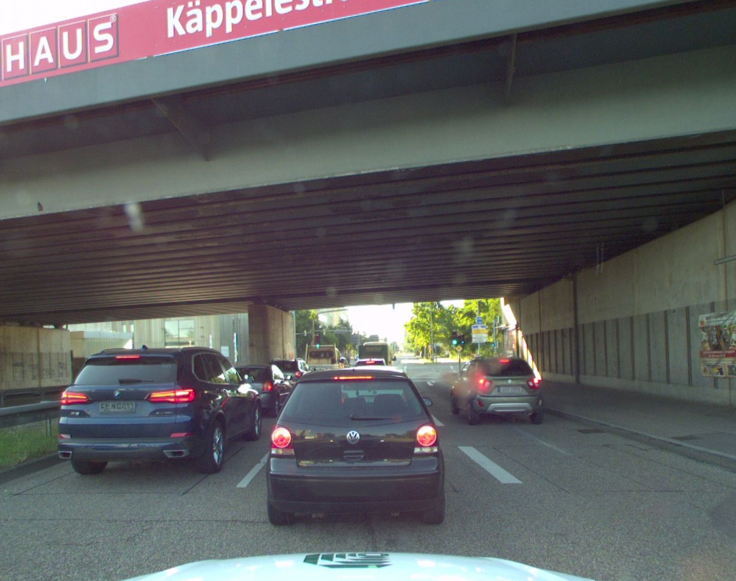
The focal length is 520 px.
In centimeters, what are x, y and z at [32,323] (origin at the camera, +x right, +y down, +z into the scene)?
(-2589, 245, 3857)

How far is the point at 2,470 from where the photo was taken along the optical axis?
21.0ft

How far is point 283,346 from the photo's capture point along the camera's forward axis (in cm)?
3428

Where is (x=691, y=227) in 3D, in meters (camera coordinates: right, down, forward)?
(8.05, -1.49, 13.89)

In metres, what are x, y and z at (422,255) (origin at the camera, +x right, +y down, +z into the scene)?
(1.85, -1.19, 19.01)

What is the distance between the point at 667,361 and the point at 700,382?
5.00 ft

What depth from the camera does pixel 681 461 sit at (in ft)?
24.8

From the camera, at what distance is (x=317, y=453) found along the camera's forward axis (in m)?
4.31

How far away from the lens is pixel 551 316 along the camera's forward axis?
2562 centimetres

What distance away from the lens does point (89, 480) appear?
20.8ft

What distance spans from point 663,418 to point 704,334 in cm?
347

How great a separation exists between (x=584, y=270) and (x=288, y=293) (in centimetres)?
1467

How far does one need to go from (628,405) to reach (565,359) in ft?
33.4

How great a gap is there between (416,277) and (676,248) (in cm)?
1173

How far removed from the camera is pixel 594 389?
60.7 ft

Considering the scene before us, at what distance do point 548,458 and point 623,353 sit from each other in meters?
11.3

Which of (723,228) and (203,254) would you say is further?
(203,254)

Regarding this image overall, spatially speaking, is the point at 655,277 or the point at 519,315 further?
the point at 519,315

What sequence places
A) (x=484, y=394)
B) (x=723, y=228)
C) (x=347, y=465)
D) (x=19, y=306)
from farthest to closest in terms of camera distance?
(x=19, y=306) > (x=723, y=228) > (x=484, y=394) > (x=347, y=465)

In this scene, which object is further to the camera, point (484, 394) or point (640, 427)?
point (484, 394)

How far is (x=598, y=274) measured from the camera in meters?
19.9

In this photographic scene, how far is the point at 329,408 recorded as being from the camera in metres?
4.58

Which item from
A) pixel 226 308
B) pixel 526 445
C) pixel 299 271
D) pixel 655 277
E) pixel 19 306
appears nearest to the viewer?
pixel 526 445
